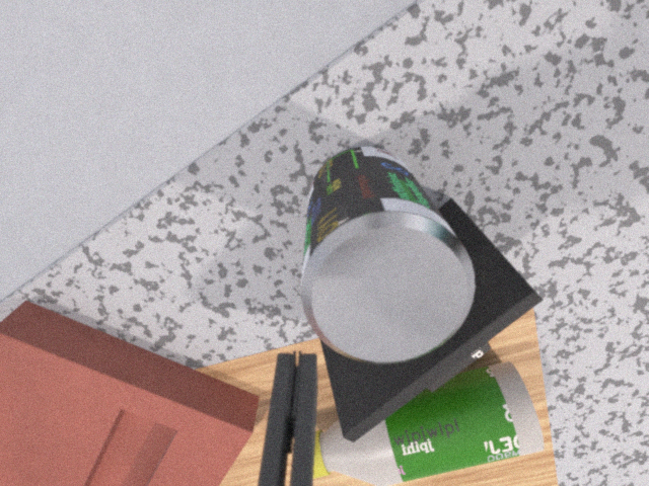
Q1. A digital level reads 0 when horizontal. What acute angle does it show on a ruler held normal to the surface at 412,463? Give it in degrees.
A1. 82

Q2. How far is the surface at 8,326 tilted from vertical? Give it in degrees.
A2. 0

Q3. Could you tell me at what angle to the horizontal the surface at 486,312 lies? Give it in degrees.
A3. 76

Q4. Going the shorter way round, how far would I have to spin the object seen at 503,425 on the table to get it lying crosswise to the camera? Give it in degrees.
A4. 18

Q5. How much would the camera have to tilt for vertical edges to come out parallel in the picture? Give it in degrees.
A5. 67

